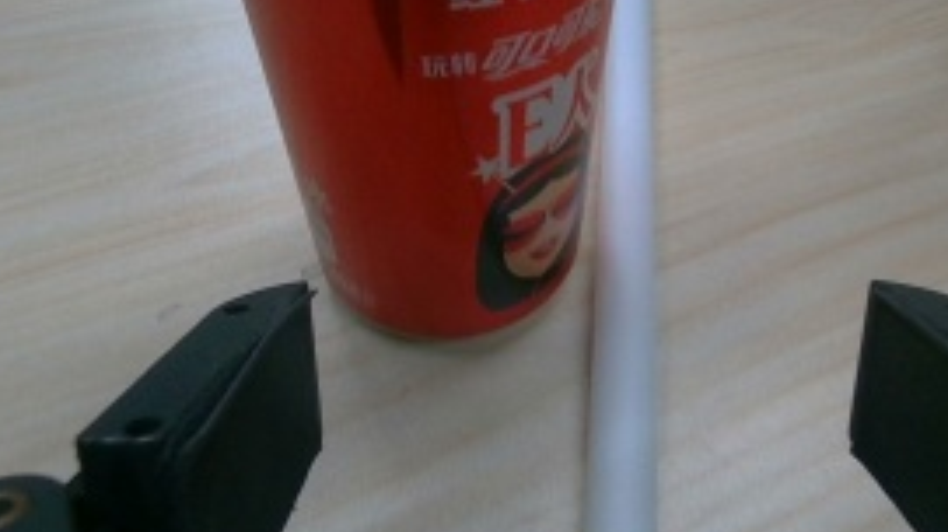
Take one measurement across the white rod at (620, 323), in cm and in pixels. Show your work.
Actual size ≈ 1.2 cm
Edge pixels: (596, 323), (655, 323)
Size in pixels = 655 - 596 = 59 px
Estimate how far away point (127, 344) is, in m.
0.15
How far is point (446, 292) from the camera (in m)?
0.14
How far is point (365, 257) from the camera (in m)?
0.13
